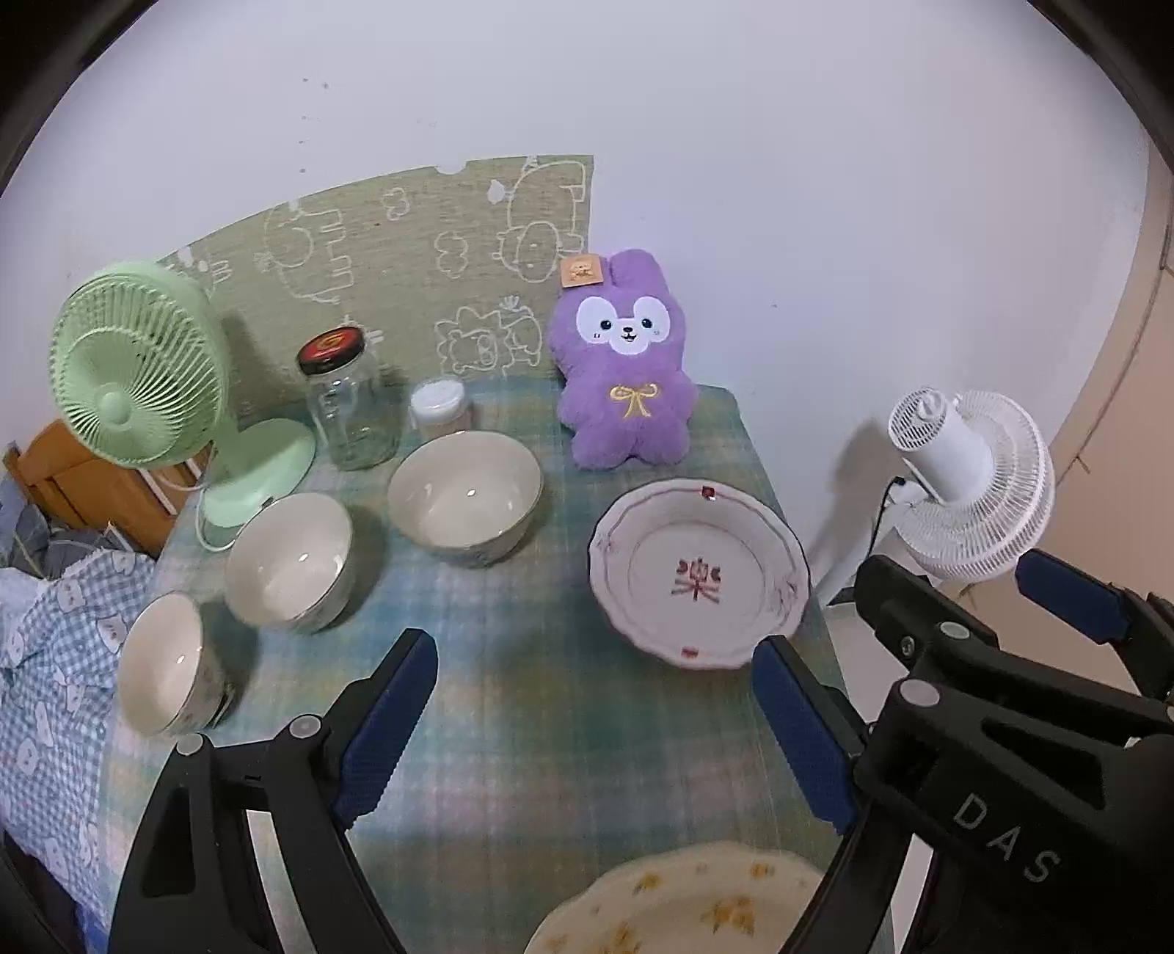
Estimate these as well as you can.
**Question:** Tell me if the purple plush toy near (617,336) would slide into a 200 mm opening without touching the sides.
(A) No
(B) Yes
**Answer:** (B) Yes

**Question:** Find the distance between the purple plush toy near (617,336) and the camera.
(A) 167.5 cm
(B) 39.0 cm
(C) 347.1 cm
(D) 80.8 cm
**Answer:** (B) 39.0 cm

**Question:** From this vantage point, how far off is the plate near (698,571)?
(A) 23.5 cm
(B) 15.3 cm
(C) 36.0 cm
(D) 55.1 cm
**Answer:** (C) 36.0 cm

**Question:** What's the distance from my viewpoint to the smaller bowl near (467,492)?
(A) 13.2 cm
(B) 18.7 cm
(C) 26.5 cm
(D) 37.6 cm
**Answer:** (D) 37.6 cm

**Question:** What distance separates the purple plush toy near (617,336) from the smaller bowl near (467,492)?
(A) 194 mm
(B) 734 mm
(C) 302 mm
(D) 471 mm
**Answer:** (A) 194 mm

